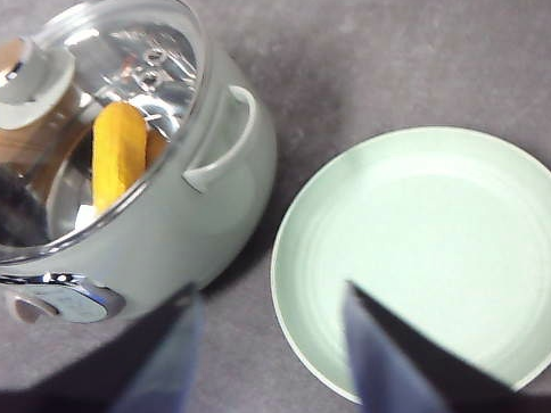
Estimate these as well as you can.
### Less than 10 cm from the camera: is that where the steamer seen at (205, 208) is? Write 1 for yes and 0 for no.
0

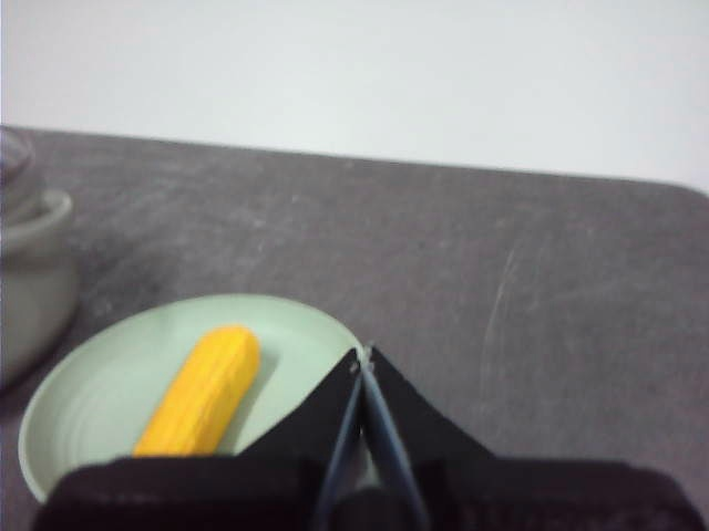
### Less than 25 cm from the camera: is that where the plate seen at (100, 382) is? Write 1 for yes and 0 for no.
0

